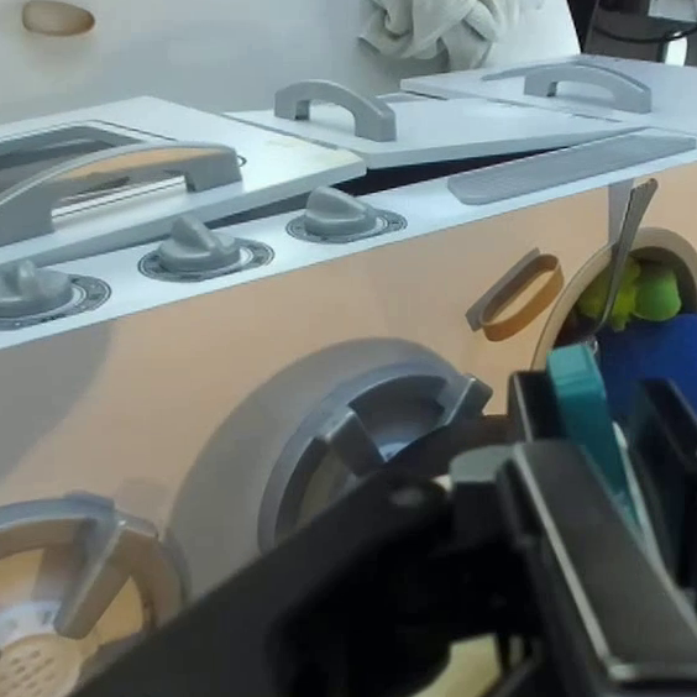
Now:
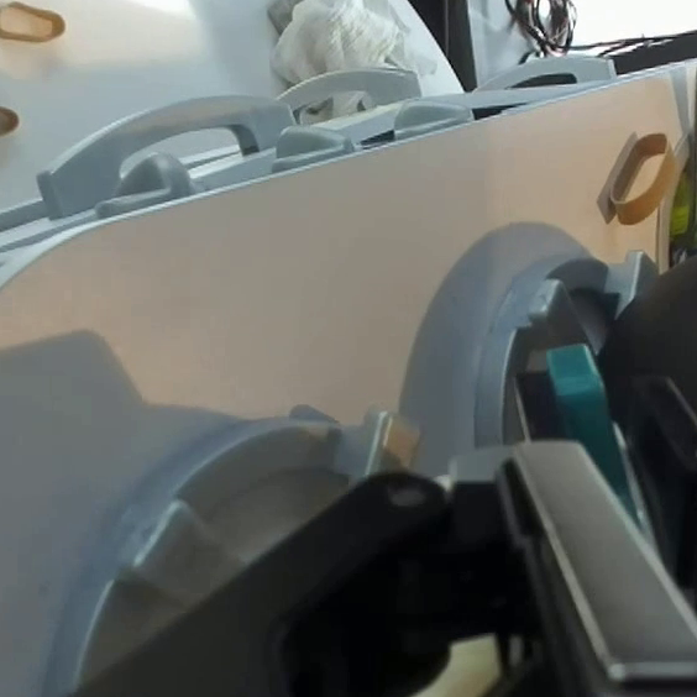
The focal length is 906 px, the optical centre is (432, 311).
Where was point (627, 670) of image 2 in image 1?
on the gripper
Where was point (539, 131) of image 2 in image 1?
[405, 260]
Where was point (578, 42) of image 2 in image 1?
out of view
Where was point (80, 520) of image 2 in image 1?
out of view
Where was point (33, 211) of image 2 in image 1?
[61, 143]
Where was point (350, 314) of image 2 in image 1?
[144, 422]
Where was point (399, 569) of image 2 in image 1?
on the gripper
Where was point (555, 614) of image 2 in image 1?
on the gripper
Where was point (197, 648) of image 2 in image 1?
on the gripper
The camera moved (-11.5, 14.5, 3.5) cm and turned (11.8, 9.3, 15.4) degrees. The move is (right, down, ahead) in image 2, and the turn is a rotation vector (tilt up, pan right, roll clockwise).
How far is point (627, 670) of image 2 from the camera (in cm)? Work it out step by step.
Match in image 1: it moves with the camera, so can't triangulate
Depth ≈ 7.7 cm
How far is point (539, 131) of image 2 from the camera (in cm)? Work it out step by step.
Match in image 1: (405, 260)
Lens distortion: small
With the camera's turn undone = (405, 260) rotated by (-11.8, -9.3, -15.4) degrees = (268, 476)
Shift in y = 476 − 131 = 345 px
Pixels from centre = 476 − 311 = 165 px
Depth = (focal length × move down − pixels from centre × move ahead) ÷ shift = (906 × 14.5 − 165 × 3.5) ÷ 345 = (13137 − 577.5) ÷ 345 = 12559.5 ÷ 345 = 36.4 cm
